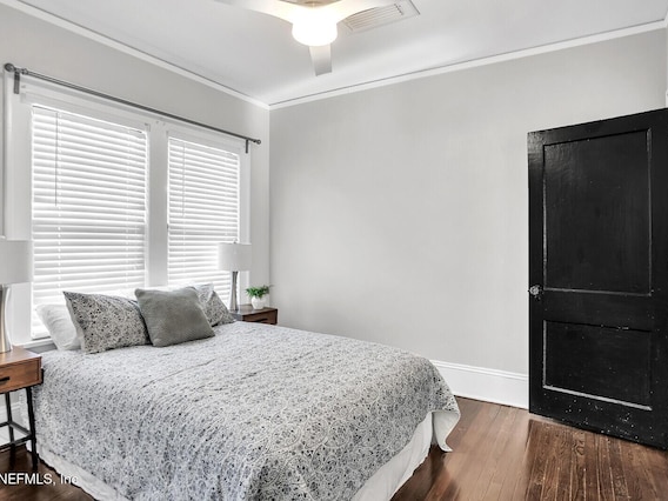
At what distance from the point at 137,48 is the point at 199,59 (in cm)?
49

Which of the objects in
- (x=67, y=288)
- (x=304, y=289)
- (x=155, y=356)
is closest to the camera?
(x=155, y=356)

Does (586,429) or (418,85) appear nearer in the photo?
(586,429)

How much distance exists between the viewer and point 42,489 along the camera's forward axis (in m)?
2.24

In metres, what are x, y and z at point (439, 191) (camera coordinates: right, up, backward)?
(0.93, 0.52, -3.83)

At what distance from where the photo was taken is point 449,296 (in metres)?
3.80

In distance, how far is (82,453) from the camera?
2.13 metres

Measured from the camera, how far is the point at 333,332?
14.5 ft

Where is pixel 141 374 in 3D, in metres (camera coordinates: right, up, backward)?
(-0.98, -0.63, -2.19)

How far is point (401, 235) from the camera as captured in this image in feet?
13.2

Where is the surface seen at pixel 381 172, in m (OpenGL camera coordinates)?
(0.45, 0.75, -4.13)

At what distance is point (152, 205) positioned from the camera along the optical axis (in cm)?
360

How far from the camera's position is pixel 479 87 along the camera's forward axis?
3661 mm

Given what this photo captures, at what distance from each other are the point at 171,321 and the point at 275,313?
4.71ft

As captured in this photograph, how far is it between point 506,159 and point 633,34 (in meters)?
1.15

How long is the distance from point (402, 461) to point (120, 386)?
148 cm

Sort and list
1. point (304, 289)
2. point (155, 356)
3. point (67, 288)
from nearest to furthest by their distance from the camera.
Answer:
point (155, 356) → point (67, 288) → point (304, 289)

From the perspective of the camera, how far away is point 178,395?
1905 mm

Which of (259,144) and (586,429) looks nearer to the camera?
(586,429)

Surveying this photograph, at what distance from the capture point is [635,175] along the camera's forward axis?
9.41ft

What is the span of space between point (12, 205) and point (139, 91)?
136 cm

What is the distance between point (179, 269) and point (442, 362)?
2.49 meters

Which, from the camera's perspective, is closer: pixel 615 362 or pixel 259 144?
pixel 615 362
